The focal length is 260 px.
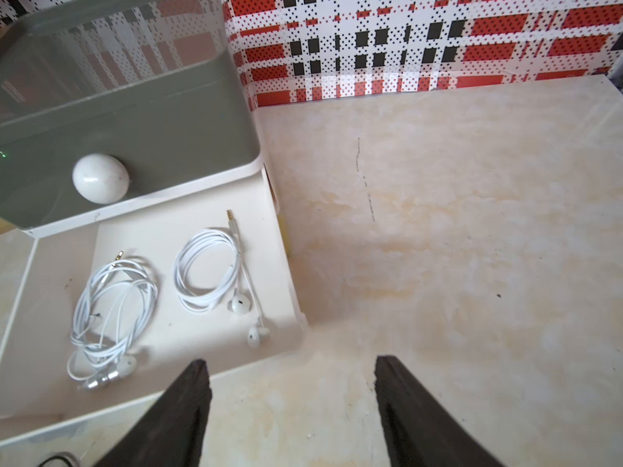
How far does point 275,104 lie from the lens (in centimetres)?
52.3

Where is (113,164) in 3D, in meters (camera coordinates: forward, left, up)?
(0.154, 0.124, 0.041)

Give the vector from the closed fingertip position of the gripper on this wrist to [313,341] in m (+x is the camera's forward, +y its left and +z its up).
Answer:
(0.174, -0.008, -0.053)

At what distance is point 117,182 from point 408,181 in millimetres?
328

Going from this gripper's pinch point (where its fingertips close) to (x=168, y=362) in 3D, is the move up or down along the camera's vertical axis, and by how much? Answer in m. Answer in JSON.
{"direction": "down", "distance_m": 0.044}

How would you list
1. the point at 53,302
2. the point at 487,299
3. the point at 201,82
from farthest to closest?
1. the point at 487,299
2. the point at 53,302
3. the point at 201,82

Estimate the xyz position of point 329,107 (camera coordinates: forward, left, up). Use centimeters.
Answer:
(46.3, -2.9, 20.7)

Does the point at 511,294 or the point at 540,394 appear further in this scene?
the point at 511,294

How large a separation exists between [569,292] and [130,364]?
15.57 inches

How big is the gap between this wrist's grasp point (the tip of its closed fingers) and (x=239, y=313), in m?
0.123

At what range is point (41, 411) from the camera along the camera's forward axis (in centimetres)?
16.6

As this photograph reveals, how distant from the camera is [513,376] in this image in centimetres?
24.3

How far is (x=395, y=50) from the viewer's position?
1.463 feet

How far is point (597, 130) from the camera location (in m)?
0.376

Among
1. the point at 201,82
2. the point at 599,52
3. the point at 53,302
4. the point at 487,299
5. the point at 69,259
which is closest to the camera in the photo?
the point at 201,82

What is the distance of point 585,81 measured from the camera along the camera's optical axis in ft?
1.407

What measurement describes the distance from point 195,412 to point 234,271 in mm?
137

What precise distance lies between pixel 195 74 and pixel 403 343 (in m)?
0.267

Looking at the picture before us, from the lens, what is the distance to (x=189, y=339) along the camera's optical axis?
0.662 ft

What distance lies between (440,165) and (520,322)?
198mm

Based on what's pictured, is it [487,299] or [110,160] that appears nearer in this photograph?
[110,160]

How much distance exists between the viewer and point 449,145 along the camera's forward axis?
0.389 meters

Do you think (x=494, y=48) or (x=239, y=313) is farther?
(x=494, y=48)

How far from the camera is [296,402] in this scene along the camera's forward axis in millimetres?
243

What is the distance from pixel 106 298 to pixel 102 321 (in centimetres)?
2.0

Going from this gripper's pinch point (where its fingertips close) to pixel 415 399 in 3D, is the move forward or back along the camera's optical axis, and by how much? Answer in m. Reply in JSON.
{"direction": "back", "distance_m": 0.017}

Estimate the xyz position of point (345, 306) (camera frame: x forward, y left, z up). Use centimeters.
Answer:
(28.5, -3.6, -7.2)
